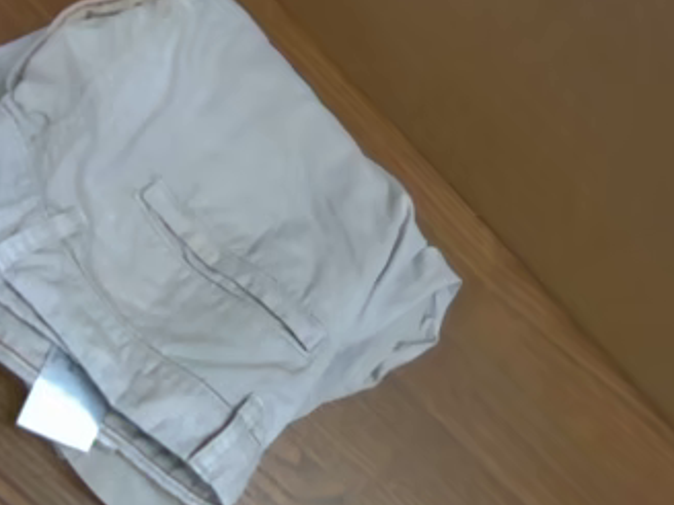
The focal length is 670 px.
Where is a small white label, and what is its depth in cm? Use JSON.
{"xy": [64, 409], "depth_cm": 32.2}
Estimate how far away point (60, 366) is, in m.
0.326
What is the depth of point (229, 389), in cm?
35.0
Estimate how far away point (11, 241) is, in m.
0.322
